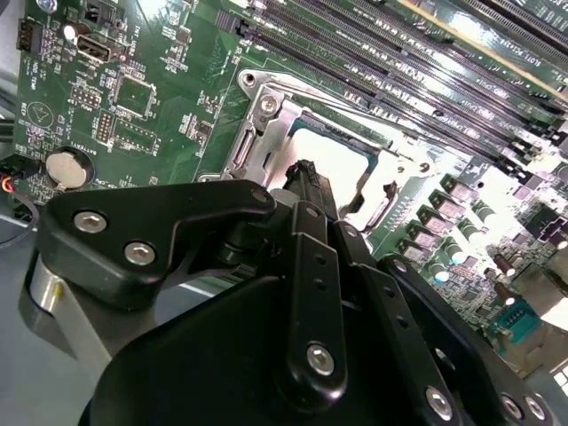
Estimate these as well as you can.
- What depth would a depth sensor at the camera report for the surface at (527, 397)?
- 3.4 inches
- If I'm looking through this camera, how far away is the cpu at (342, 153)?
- 6.4 inches
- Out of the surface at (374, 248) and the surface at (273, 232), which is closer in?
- the surface at (273, 232)
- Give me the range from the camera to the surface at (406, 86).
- 6.1 inches
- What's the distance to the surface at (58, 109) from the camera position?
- 6.6 inches
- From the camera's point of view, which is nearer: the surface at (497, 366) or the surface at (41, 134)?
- the surface at (497, 366)
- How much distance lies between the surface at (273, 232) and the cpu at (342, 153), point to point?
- 2.6 inches
